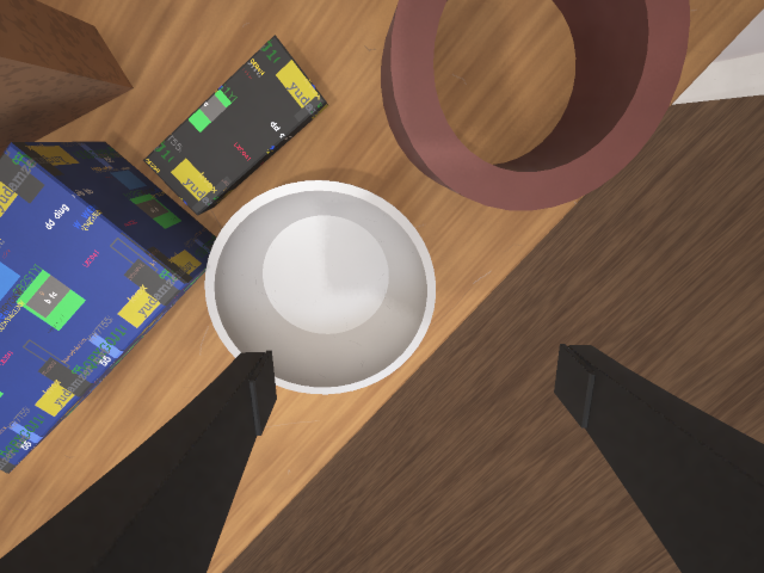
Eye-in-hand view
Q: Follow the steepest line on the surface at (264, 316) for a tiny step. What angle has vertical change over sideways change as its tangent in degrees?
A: 46
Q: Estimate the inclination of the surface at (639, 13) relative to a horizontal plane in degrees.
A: 90
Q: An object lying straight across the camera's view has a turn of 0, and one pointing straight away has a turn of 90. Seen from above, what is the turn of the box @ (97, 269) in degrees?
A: 44
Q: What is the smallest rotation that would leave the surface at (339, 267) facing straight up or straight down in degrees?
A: 0
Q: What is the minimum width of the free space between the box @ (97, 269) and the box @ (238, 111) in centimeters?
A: 1
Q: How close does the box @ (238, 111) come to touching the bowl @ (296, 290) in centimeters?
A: 1
